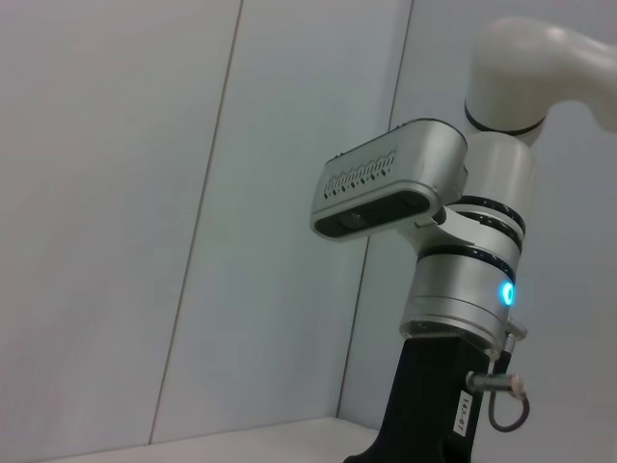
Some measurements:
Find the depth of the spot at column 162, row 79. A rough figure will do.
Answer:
Estimated at 57 cm.
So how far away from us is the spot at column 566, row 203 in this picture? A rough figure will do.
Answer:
78 cm from the camera.
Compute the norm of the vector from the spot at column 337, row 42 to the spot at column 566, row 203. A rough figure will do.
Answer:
My estimate is 38 cm.
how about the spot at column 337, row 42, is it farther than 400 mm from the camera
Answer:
yes
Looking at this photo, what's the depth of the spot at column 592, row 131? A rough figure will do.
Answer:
78 cm, roughly.
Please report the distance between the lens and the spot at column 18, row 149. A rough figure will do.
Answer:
I'd estimate 46 cm.
